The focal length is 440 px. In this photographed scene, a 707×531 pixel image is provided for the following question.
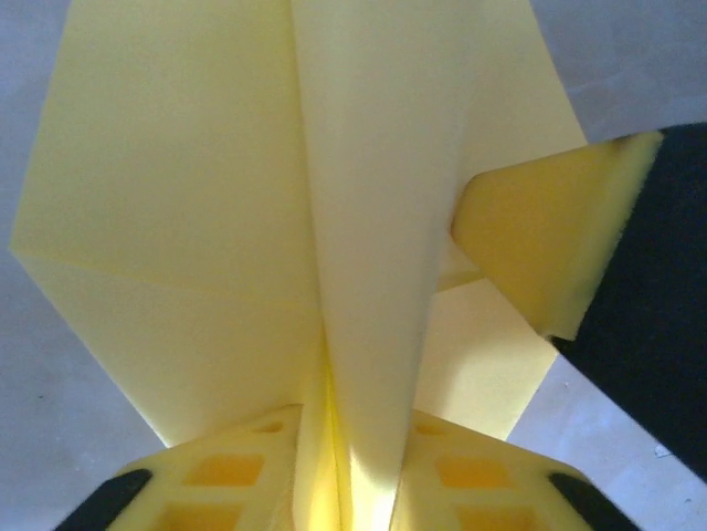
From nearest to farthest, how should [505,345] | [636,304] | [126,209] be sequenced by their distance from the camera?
[636,304] < [126,209] < [505,345]

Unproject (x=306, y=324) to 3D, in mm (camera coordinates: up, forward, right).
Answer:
(-12, 95, -9)

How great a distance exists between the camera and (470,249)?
88 mm

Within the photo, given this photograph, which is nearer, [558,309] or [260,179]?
[558,309]

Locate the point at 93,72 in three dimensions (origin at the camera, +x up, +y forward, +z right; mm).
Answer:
(35, 76, -45)

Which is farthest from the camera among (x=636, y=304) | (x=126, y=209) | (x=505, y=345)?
(x=505, y=345)

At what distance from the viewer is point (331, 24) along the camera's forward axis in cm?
8.6

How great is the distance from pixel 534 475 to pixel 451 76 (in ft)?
0.260

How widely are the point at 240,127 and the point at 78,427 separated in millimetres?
69

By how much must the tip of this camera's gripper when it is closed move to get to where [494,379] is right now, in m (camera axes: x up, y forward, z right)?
(0.006, 0.017, 0.037)

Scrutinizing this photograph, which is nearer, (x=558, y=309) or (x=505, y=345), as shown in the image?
(x=558, y=309)

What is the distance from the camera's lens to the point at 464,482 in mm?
72

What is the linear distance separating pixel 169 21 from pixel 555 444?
14.5cm

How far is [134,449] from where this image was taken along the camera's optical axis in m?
0.091

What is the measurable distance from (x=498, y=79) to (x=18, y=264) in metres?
0.106

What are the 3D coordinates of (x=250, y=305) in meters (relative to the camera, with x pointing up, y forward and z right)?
(-0.008, 0.091, -0.020)

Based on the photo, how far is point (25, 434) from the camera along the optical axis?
0.085 meters

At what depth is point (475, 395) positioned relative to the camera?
0.358 ft

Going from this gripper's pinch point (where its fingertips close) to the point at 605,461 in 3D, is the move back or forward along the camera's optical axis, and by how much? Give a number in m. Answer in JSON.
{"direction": "forward", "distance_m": 0.043}

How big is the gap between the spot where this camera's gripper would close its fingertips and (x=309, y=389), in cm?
1.2

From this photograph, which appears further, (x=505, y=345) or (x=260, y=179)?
(x=505, y=345)

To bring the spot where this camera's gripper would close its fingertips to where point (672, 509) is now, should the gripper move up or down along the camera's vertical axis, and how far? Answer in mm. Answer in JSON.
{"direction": "down", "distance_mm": 50}

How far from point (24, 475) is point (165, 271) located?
0.050m

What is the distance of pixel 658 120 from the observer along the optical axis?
11.8cm

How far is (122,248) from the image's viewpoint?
8.2 cm

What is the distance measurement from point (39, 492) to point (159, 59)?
0.291 feet

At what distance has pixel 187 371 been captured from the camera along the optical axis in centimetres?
9.0
